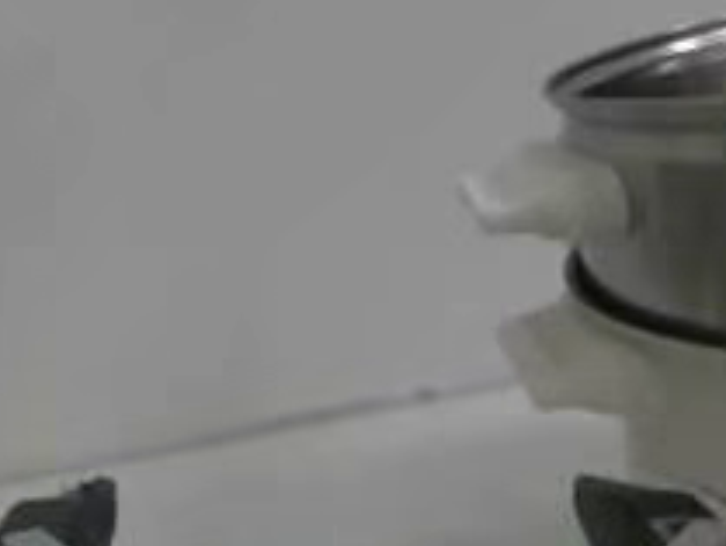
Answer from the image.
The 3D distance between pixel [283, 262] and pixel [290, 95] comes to 4.2 inches.
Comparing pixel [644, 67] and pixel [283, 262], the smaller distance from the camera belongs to pixel [644, 67].
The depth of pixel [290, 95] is 27.6 inches.
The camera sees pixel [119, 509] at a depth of 26.4 inches.
